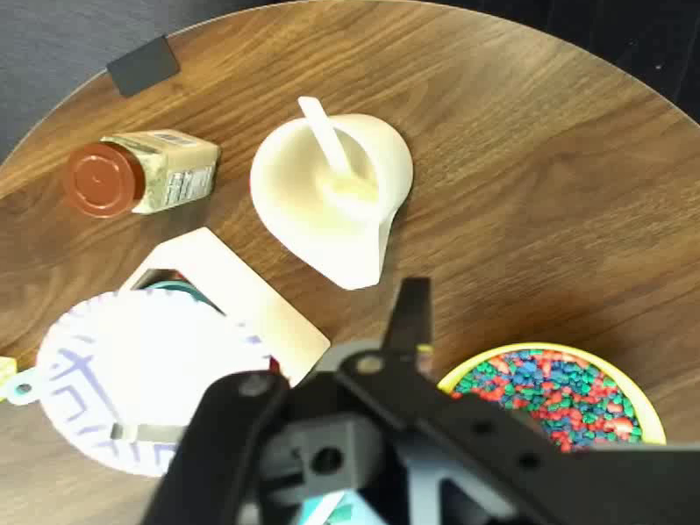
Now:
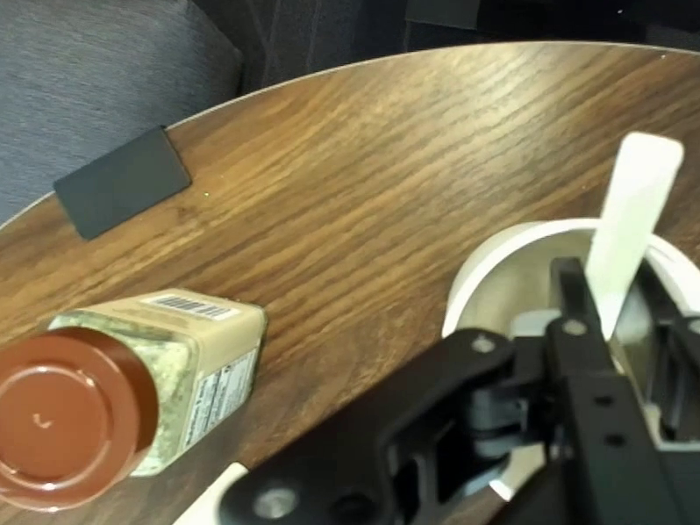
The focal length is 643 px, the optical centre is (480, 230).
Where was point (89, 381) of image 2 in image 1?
[116, 166]
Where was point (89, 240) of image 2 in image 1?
[127, 98]
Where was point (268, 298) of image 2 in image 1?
[222, 139]
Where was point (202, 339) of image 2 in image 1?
[170, 154]
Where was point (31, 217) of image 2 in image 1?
[95, 83]
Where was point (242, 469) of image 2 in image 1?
[208, 231]
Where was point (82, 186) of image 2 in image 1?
[121, 68]
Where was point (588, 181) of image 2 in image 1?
[402, 86]
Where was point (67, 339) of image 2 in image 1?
[106, 146]
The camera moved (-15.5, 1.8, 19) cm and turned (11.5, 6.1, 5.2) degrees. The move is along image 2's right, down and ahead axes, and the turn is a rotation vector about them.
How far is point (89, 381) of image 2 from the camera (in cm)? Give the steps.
Match in image 1: (116, 166)
Lens distortion: small
Corrected for the turn = (116, 166) rotated by (-11.5, -6.1, -5.2) degrees = (18, 335)
Shift in x = 18 − 89 = -71 px
Pixels from centre = 18 − 480 = -462 px
Depth = (focal length × move right − pixels from centre × move ahead) ÷ shift = (643 × (-15.5) − (-462) × 19) ÷ (-71) = (-9966.5 − (-8778)) ÷ (-71) = -1188.5 ÷ (-71) = 16.7 cm
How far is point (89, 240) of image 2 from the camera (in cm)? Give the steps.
Match in image 1: (127, 98)
Lens distortion: small
Corrected for the turn = (127, 98) rotated by (-11.5, -6.1, -5.2) degrees = (33, 262)
Shift in x = 33 − 89 = -56 px
Pixels from centre = 33 − 480 = -447 px
Depth = (focal length × move right − pixels from centre × move ahead) ÷ shift = (643 × (-15.5) − (-447) × 19) ÷ (-56) = (-9966.5 − (-8493)) ÷ (-56) = -1473.5 ÷ (-56) = 26.3 cm
